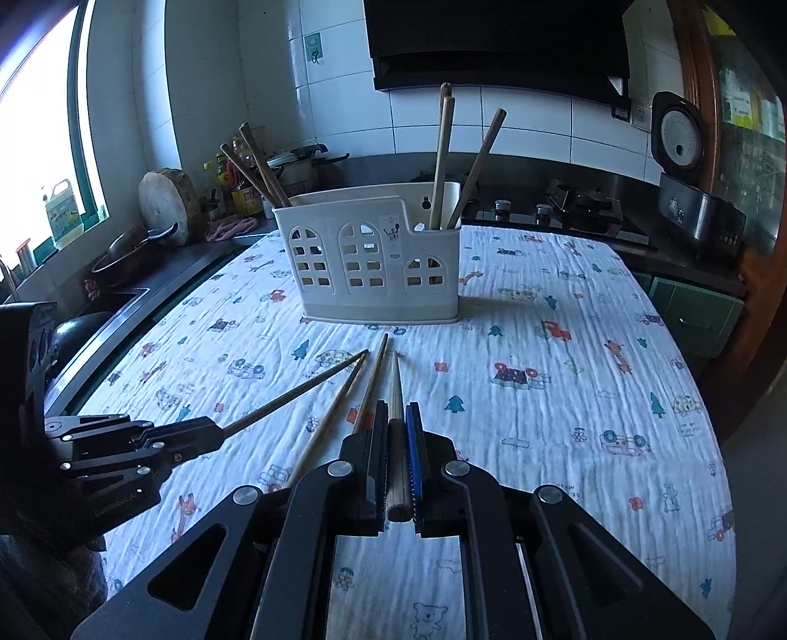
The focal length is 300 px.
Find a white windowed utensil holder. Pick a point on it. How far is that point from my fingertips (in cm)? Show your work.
Where the fingertips would meet: pixel (395, 418), depth ≈ 12.9 cm
White windowed utensil holder: pixel (362, 263), depth ≈ 30.2 cm
Forward = object depth - fingertip depth = 30.2 - 12.9 = 17.3 cm
Right of the fingertips ≈ -3.2 cm
Down from the fingertips ≈ -11.0 cm
Straight-line distance = √(forward² + right² + down²) = √(17.3² + (-3.2)² + (-11.0)²) = 20.7 cm
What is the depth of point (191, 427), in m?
0.152
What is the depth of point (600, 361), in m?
0.262
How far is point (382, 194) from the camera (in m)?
0.311
